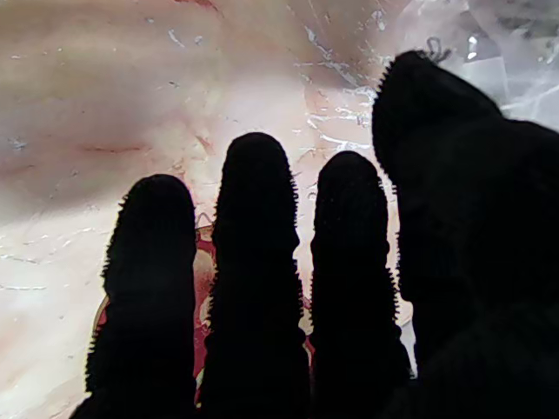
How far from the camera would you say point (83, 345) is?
about 0.265 metres

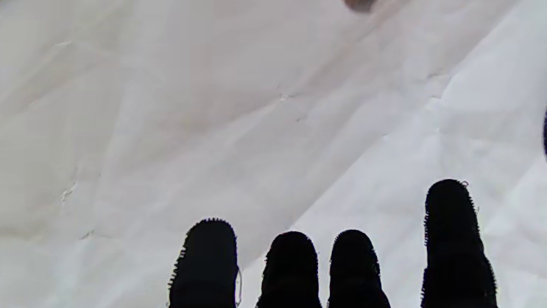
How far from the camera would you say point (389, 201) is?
about 0.266 metres

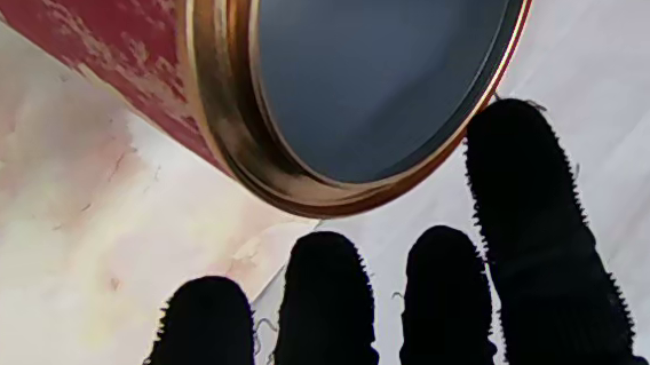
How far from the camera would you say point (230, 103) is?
about 0.105 metres

